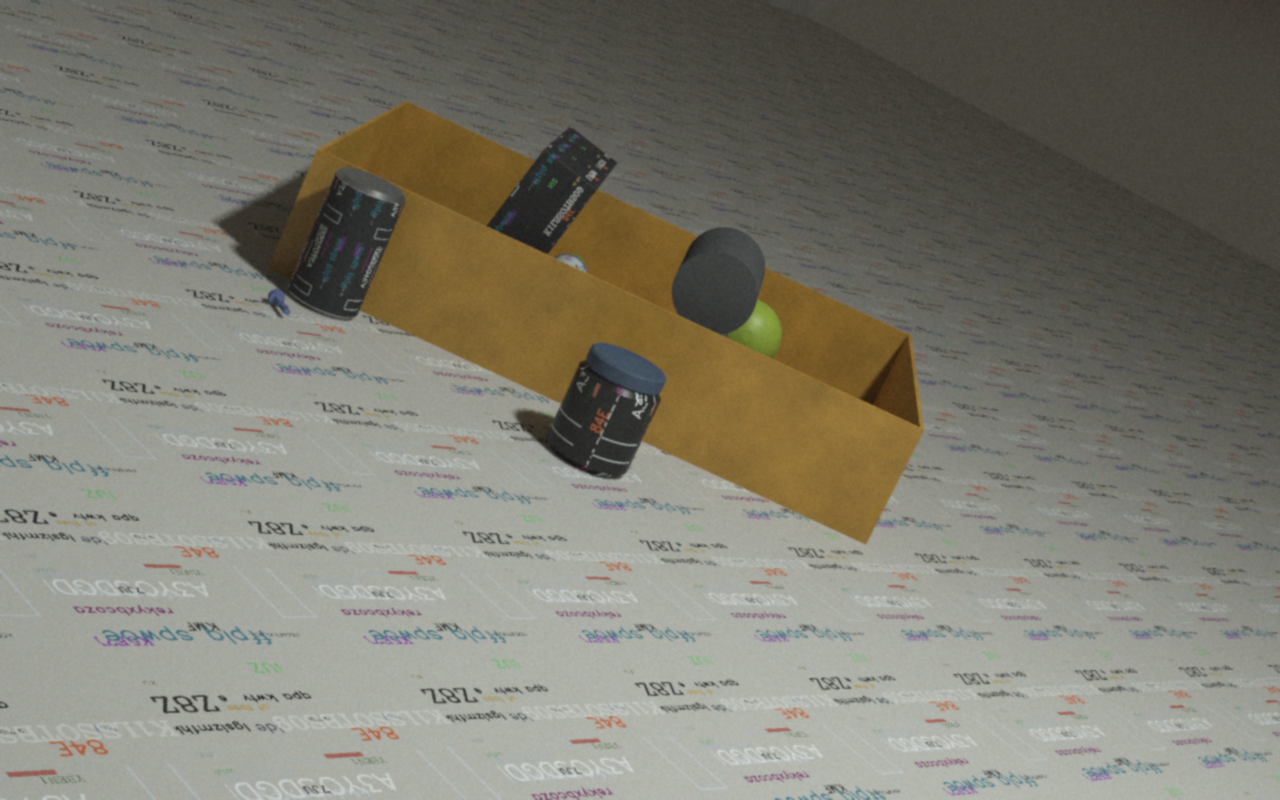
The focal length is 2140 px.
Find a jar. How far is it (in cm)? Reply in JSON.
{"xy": [606, 410], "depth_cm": 177.9}
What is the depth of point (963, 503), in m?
2.245
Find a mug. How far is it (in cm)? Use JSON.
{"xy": [719, 280], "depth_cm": 194.9}
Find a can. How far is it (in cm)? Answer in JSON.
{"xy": [346, 243], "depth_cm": 186.3}
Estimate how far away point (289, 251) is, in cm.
194.0
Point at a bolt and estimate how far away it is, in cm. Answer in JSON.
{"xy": [278, 300], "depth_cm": 184.0}
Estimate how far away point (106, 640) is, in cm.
117.3
